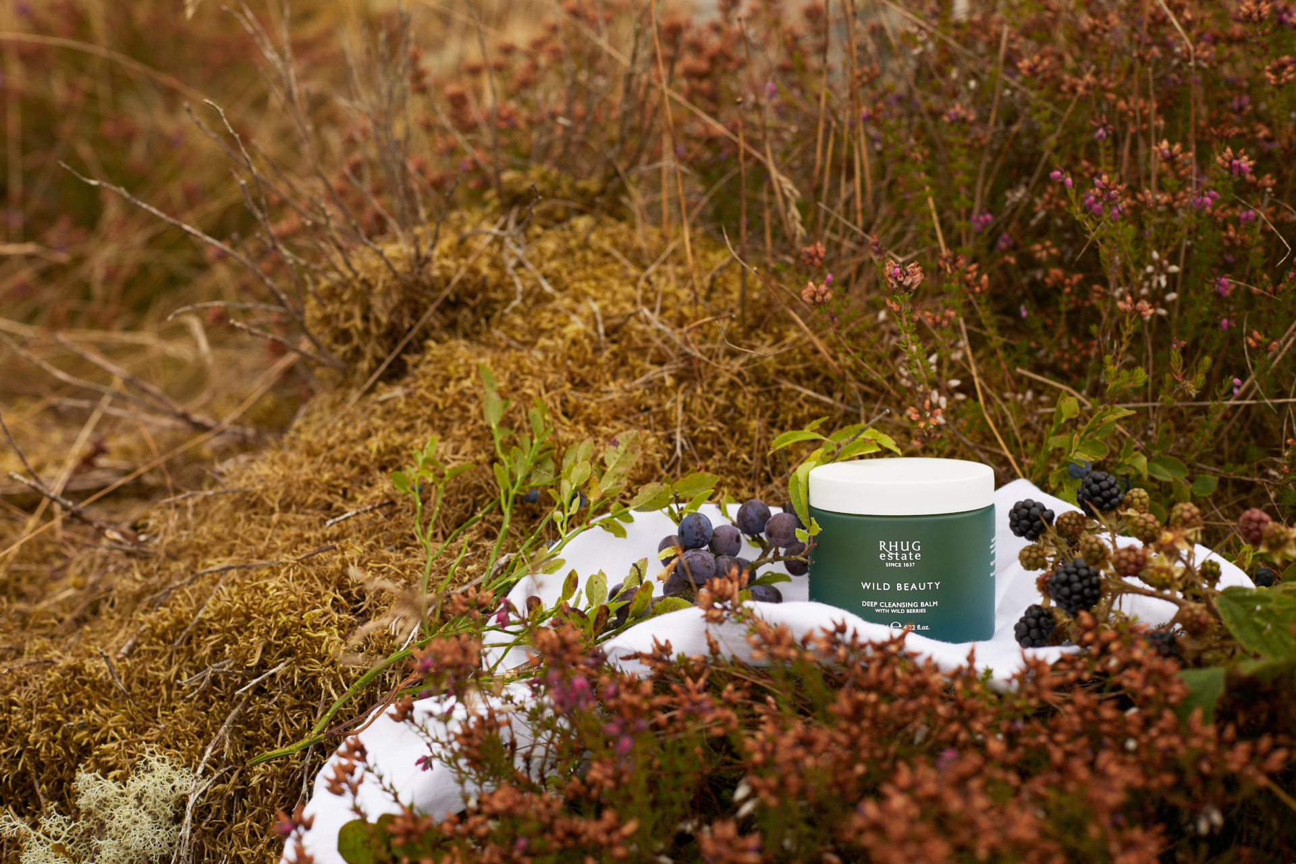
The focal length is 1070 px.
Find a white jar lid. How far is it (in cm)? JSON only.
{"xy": [902, 486], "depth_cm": 43.9}
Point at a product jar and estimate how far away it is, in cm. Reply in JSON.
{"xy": [906, 544], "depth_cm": 44.2}
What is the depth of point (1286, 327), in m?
0.518
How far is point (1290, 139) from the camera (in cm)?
53.4
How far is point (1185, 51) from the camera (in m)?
0.567
